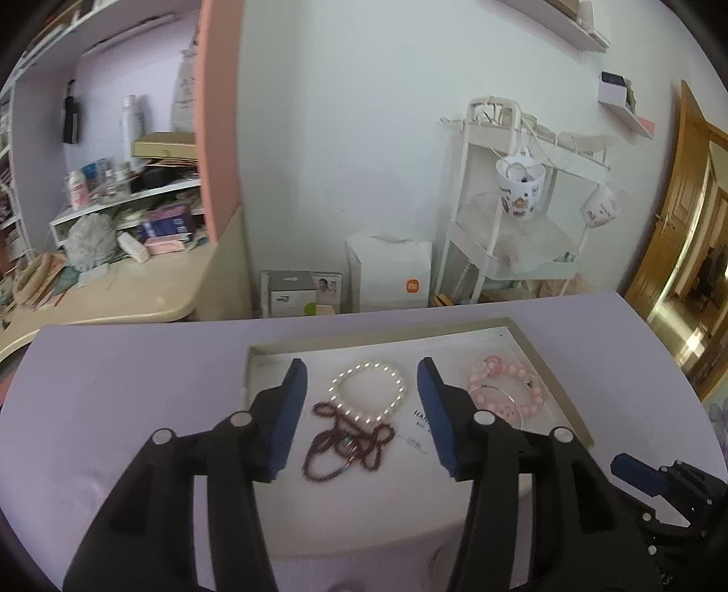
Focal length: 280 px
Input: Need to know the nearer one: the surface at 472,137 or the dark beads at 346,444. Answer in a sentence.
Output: Weighing the surface at 472,137 against the dark beads at 346,444 for camera distance, the nearer is the dark beads at 346,444.
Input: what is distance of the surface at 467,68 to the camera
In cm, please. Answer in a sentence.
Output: The z-distance from the camera to the surface at 467,68 is 53.3 cm.
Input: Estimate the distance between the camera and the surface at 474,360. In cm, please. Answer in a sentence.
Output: Along the camera's viewing axis, the surface at 474,360 is 28.0 cm out.
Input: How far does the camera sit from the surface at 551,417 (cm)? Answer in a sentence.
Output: The distance between the lens and the surface at 551,417 is 22.1 cm.
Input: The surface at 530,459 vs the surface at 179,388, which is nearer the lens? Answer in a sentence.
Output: Of the surface at 530,459 and the surface at 179,388, the one in front from the camera's view is the surface at 530,459.
